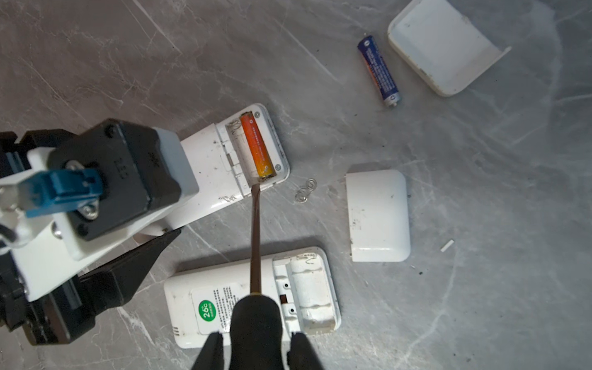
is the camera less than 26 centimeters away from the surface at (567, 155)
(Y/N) Y.
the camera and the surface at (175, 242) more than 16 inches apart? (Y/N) N.
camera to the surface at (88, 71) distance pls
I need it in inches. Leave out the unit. 9.3
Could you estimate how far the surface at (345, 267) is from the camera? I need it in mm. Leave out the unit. 196
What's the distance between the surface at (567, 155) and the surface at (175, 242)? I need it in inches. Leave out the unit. 10.1
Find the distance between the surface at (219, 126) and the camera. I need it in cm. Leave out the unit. 19.3
